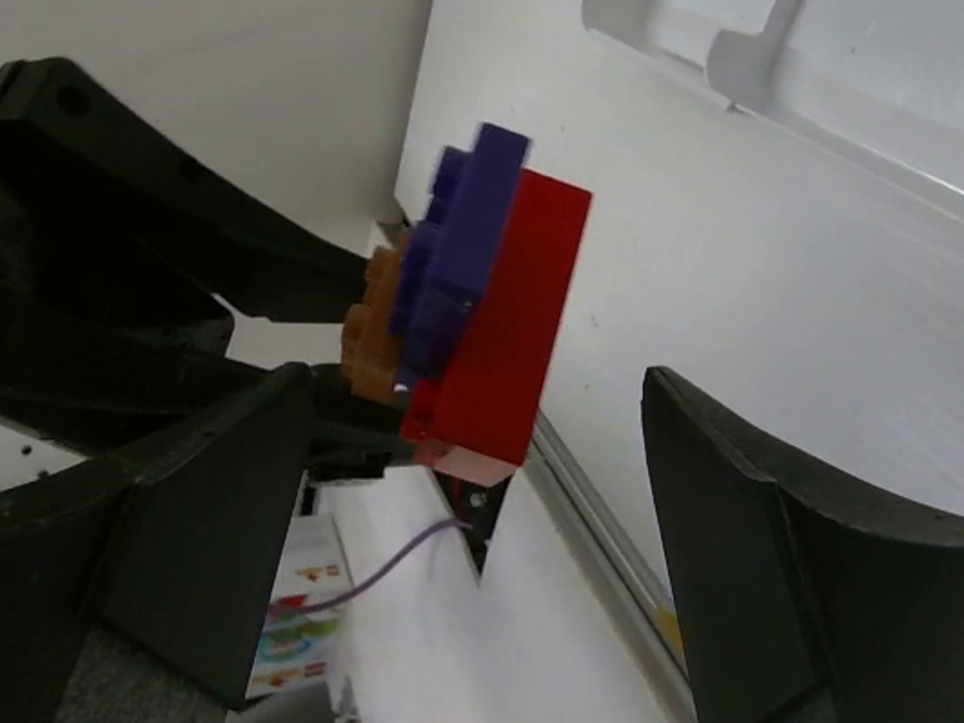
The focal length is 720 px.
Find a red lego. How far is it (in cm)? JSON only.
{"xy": [469, 420], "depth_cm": 13.4}
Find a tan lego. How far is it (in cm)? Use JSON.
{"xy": [371, 351], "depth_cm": 15.4}
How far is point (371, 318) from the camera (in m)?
0.155
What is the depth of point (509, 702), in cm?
50.0
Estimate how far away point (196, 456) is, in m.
0.093
